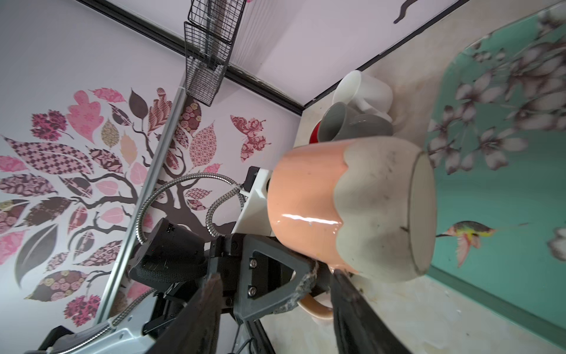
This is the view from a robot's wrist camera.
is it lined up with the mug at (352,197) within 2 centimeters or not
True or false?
False.
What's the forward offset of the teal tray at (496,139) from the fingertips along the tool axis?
About 16.7 centimeters.
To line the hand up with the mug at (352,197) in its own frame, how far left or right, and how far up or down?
Right: 4.0 centimeters, then up: 2.9 centimeters.
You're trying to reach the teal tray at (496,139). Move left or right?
Right.
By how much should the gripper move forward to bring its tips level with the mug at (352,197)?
About 2.6 centimeters.
